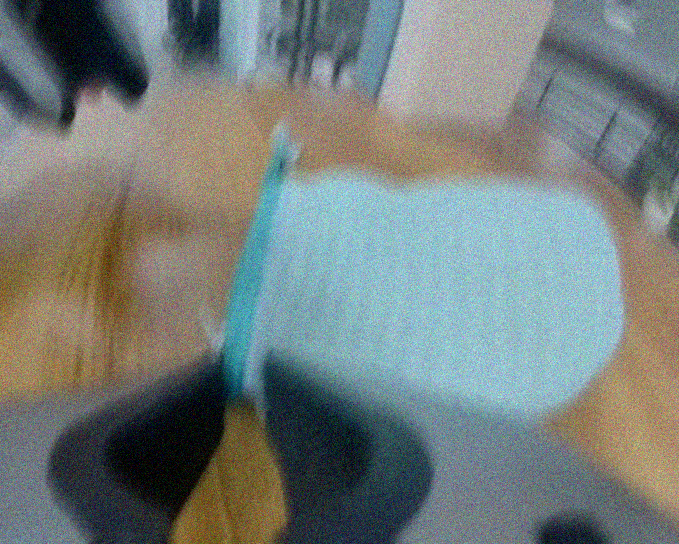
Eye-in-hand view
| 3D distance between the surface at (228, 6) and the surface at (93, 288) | 338 centimetres |
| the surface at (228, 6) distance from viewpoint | 195 centimetres |
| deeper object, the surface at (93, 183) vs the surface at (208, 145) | The surface at (208, 145) |
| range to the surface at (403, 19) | 27 centimetres |
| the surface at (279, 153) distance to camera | 20 centimetres |
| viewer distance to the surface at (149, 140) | 19 centimetres |
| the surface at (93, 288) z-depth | 11 centimetres |
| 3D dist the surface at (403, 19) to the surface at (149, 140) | 32 centimetres |
